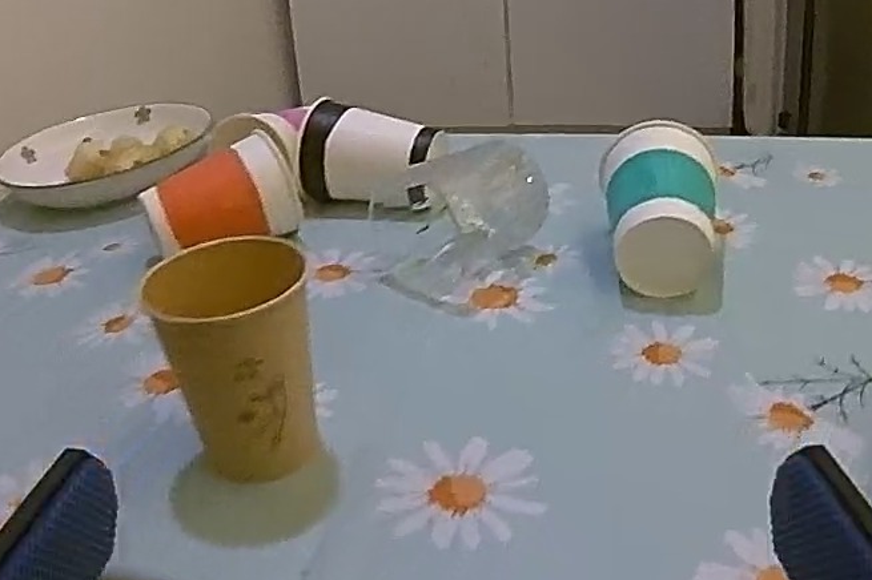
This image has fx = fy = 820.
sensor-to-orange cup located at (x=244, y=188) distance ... 511 millimetres
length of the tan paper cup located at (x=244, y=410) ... 104 millimetres
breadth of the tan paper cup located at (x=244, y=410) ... 55 millimetres
